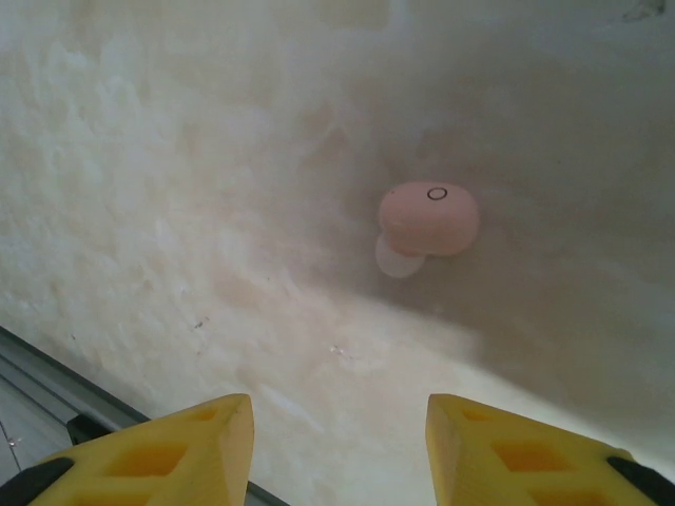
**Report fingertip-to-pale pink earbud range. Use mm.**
47

